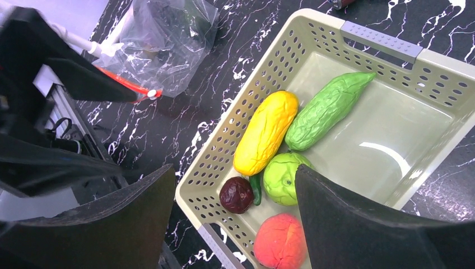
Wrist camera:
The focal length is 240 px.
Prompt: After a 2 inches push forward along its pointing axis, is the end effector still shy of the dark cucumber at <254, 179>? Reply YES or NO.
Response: YES

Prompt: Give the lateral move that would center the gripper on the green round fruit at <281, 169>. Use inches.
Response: right 2.1 inches

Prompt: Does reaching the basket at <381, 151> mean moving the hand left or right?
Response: right

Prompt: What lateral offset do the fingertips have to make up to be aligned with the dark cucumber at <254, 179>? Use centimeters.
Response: right 2.6 centimeters

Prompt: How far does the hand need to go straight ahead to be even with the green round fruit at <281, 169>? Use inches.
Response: 2.7 inches

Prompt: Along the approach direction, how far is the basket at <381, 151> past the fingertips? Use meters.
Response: 0.088 meters

